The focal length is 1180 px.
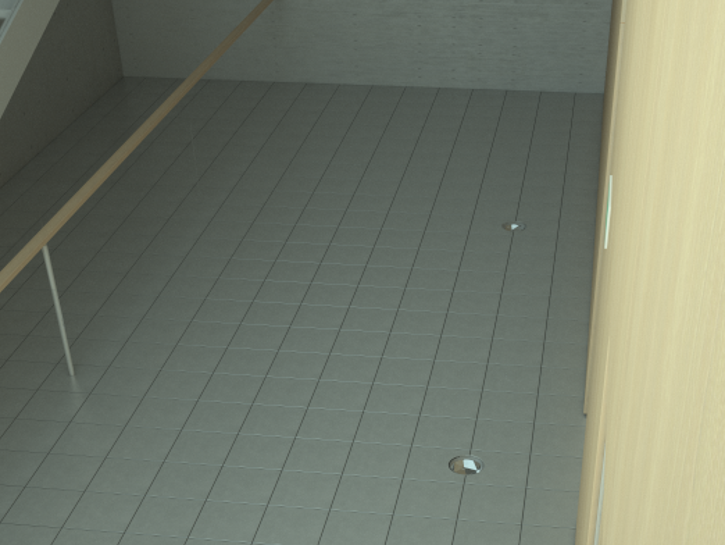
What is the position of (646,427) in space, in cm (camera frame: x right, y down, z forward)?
(32, 17, 132)

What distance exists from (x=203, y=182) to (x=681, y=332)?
30.2ft

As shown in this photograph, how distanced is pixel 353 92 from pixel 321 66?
451 mm

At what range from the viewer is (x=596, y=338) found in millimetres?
4748

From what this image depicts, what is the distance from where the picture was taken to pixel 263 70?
12.4 meters

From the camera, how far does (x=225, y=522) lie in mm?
5815

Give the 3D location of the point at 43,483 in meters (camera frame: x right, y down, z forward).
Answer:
(-1.67, 1.08, 6.19)

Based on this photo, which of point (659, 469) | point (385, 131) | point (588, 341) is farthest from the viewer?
point (385, 131)

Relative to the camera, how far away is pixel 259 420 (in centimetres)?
670

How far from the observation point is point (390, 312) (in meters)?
7.88

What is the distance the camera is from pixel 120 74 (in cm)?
1265

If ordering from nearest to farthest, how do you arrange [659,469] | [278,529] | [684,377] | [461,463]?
[684,377]
[659,469]
[278,529]
[461,463]

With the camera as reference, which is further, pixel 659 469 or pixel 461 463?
pixel 461 463

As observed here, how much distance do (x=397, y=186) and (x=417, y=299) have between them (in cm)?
201

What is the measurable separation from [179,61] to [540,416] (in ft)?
23.2

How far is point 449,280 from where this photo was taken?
8.29 metres

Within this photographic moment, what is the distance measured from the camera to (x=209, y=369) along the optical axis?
7255mm

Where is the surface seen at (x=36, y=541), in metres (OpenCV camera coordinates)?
(-1.60, 1.29, 5.72)

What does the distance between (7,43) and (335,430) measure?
102 inches

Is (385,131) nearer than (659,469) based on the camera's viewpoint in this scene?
No

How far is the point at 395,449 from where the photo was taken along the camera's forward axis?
6.37m

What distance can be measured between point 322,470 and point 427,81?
6629 mm

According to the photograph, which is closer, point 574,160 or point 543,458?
point 543,458
